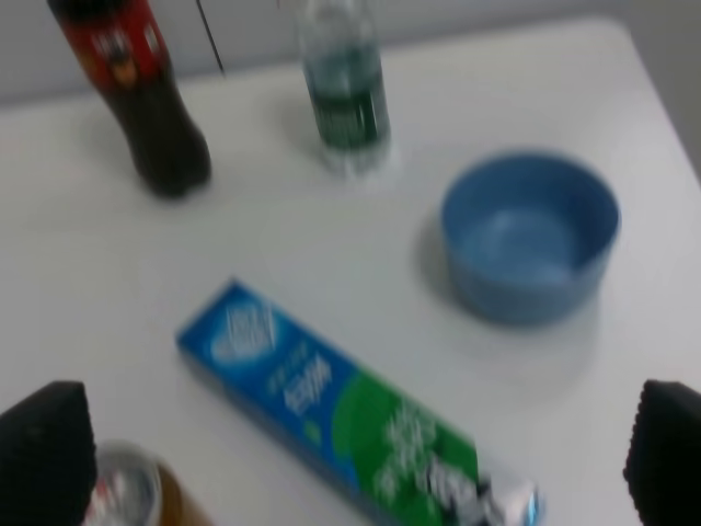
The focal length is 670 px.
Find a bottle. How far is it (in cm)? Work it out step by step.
Position in the image: (115, 38)
Edge pixels: (107, 102), (171, 69)
Size in the image = sqrt((171 - 107)**2 + (102 - 69)**2) = 72 px
Physical size ~ 5.2 cm
Depth = focal length * physical size / size in the image = 670 * 5.2 / 72 = 48.4 cm
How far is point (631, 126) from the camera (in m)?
0.551
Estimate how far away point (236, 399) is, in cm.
42.1
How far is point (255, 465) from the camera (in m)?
0.413
